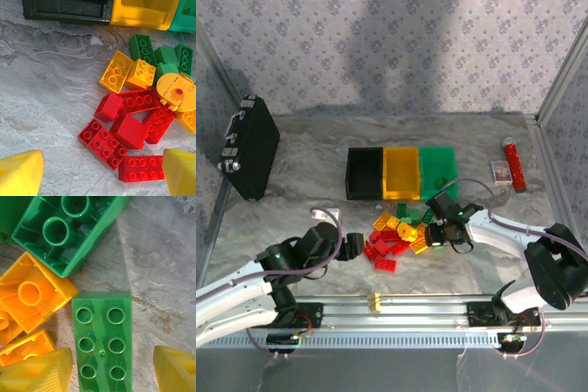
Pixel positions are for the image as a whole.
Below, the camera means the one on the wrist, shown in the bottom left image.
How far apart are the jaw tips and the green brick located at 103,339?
17 mm
